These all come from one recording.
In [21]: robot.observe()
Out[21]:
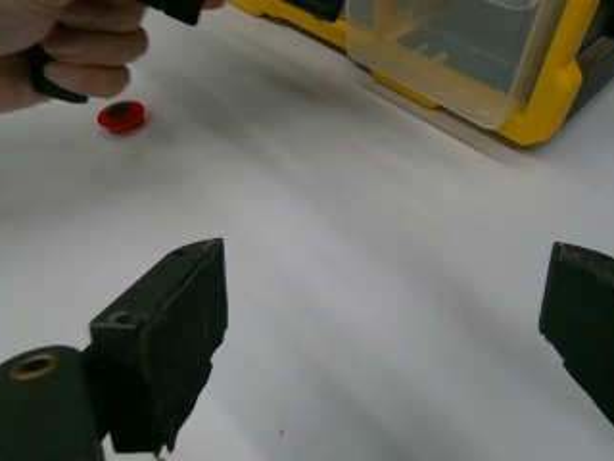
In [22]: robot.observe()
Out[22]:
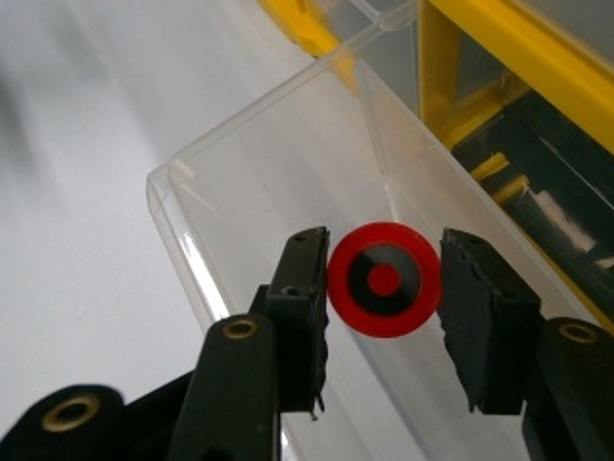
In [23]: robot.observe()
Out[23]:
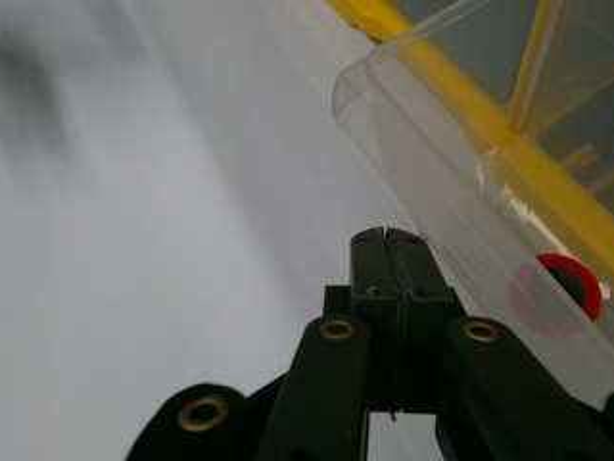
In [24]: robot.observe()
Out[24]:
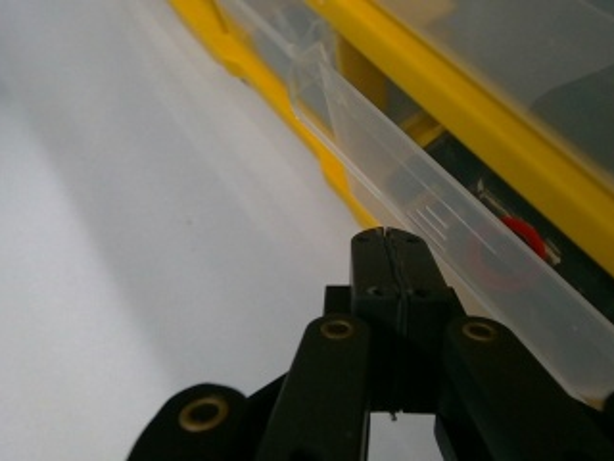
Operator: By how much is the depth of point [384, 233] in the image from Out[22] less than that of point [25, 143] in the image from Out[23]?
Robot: 21.0 centimeters.
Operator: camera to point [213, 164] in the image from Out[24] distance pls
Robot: 23.6 centimeters.
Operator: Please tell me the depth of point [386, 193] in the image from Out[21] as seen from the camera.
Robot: 22.8 centimeters.
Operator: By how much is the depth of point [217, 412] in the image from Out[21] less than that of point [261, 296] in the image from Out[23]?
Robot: 3.7 centimeters.
